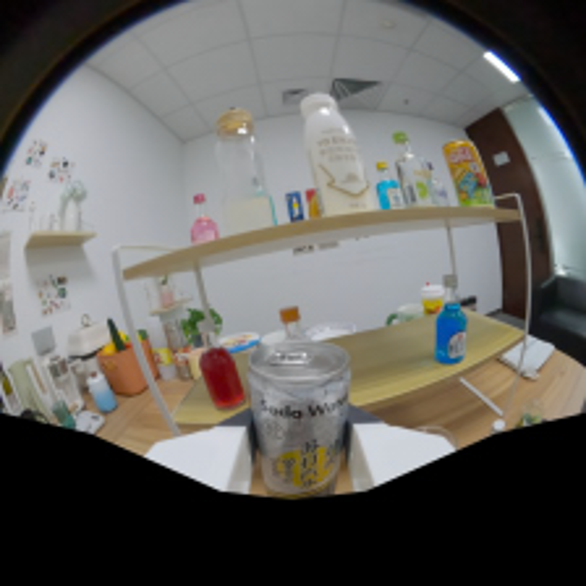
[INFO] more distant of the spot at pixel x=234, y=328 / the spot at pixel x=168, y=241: spot at pixel x=234, y=328
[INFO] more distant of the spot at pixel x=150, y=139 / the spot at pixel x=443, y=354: spot at pixel x=150, y=139
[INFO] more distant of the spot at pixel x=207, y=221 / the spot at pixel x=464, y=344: spot at pixel x=207, y=221
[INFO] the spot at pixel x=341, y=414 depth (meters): 0.099
